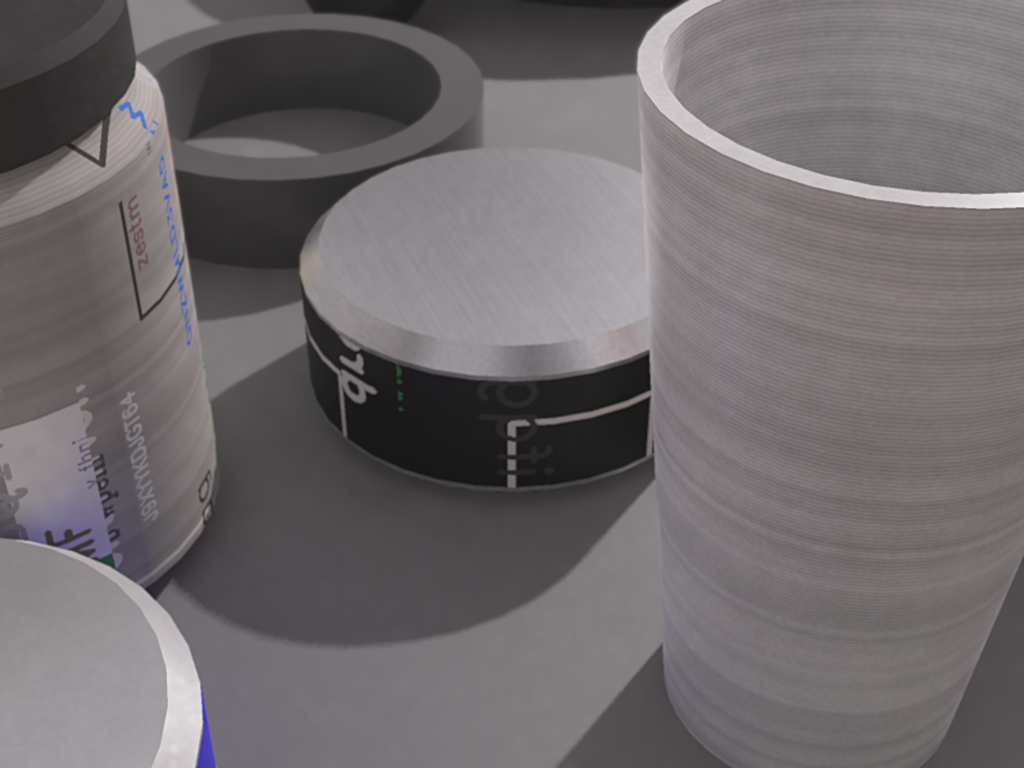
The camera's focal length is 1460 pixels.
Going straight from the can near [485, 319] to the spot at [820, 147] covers 8 cm.
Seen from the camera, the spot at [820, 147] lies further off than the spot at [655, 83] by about 4 cm.
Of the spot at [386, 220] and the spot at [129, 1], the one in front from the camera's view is the spot at [386, 220].
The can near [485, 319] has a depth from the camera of 27 cm.
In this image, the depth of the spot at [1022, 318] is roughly 16 cm.
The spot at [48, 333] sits 22 cm from the camera.
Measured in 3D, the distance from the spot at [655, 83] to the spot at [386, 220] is 13 cm.
